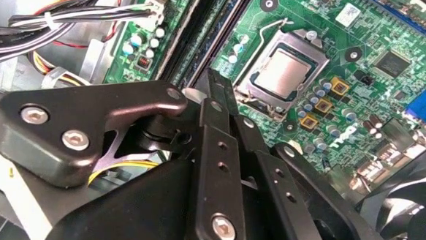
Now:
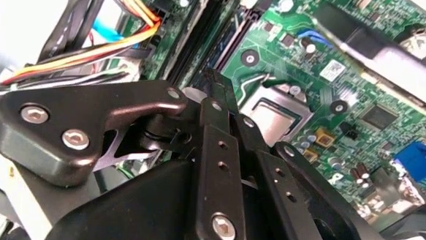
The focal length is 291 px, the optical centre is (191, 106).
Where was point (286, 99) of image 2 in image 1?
[303, 45]
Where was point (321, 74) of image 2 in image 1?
[337, 19]
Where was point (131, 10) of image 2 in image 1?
out of view
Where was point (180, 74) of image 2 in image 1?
[201, 21]
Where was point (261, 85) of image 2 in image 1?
[279, 30]
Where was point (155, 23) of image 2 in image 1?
out of view
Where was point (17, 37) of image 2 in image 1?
out of view
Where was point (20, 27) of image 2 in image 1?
out of view
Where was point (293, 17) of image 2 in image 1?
out of view
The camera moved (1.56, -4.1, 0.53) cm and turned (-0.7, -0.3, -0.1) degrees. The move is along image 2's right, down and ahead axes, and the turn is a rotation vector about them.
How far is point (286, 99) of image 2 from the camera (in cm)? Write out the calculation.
Same point in image 1: (303, 45)
Lens distortion: small
With the camera's turn undone = (303, 45) rotated by (0.7, 0.3, 0.1) degrees = (305, 41)
Disparity in y = 41 - 99 = -58 px
Pixels from centre = 41 - 106 = -65 px
Depth = (focal length × move down - pixels from centre × move ahead) / disparity = (291 × (-4.1) - (-65) × 0.53) / (-58) = (-1193.1 - (-34.45)) / (-58) = -1158.65 / (-58) = 20.0 cm
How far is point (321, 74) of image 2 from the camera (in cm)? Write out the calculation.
Same point in image 1: (337, 19)
Lens distortion: small
With the camera's turn undone = (337, 19) rotated by (0.7, 0.3, 0.1) degrees = (340, 15)
Disparity in y = 15 - 74 = -59 px
Pixels from centre = 15 - 106 = -91 px
Depth = (focal length × move down - pixels from centre × move ahead) / disparity = (291 × (-4.1) - (-91) × 0.53) / (-59) = (-1193.1 - (-48.23)) / (-59) = -1144.87 / (-59) = 19.4 cm
